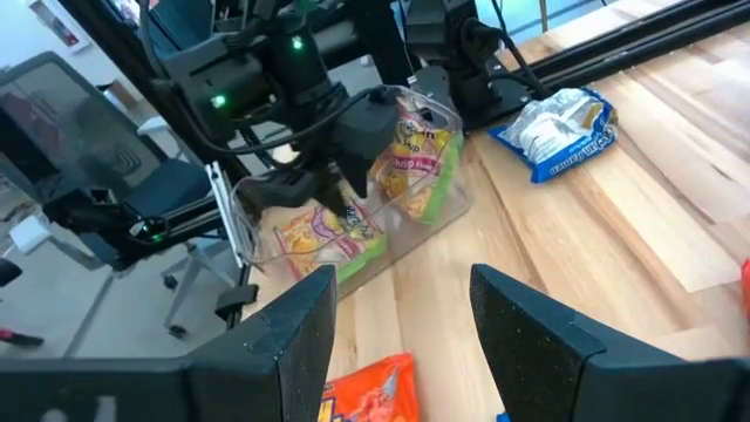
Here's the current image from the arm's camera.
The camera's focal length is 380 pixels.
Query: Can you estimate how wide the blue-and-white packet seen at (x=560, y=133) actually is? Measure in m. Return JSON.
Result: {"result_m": 0.112}
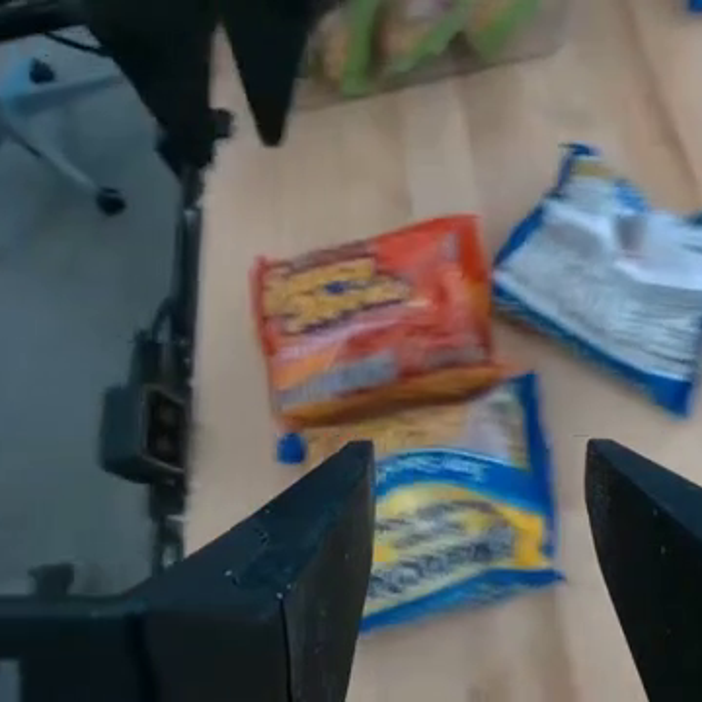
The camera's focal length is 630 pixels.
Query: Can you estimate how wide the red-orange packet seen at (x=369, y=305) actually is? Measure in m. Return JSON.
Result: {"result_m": 0.132}
